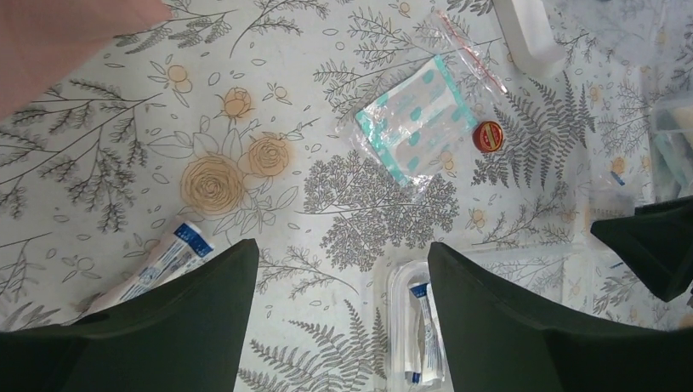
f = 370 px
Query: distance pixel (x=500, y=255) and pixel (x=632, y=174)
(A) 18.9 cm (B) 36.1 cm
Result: (A)
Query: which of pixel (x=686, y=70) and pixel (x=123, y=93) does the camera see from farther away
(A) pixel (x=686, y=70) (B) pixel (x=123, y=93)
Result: (A)
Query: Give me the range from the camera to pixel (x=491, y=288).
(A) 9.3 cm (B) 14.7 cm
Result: (A)
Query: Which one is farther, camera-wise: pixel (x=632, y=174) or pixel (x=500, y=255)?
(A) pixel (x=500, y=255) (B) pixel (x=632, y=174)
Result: (B)
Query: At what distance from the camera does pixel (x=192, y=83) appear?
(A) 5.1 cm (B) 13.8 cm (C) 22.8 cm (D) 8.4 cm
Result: (C)
